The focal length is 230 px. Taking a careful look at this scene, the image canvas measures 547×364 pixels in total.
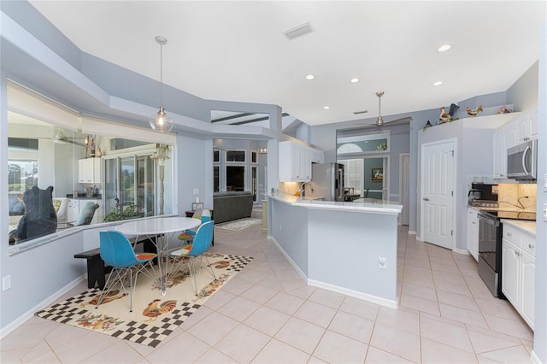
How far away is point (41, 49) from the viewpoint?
1957 mm

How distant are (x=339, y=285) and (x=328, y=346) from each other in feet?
3.24

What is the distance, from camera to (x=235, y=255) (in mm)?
4172

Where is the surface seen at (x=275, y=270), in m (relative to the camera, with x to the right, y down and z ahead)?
(0.03, 1.33, 3.47)

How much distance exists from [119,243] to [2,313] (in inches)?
39.2

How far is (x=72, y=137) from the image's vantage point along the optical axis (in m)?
3.16

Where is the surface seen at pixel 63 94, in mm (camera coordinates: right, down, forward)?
(-2416, -1009, 2648)

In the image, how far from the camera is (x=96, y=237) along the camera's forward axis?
11.0 feet

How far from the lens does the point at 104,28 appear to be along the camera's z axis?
2525 mm

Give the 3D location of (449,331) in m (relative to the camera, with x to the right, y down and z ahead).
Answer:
(1.60, 1.36, 2.10)

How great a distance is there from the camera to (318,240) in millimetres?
2965

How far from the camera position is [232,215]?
732 centimetres

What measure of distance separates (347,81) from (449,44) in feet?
4.59

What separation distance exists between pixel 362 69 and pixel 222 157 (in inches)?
310

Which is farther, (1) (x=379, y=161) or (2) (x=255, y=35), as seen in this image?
(1) (x=379, y=161)

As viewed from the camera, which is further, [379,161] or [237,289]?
[379,161]

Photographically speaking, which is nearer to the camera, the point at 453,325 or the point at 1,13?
the point at 1,13

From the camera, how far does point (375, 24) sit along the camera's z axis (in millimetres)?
2420

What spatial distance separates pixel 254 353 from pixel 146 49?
11.7ft

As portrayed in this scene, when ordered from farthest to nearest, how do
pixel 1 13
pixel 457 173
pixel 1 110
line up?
pixel 457 173 > pixel 1 110 > pixel 1 13

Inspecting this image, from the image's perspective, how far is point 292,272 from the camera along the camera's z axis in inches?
134

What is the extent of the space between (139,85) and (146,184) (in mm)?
1828

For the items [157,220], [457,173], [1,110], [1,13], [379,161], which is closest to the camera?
[1,13]
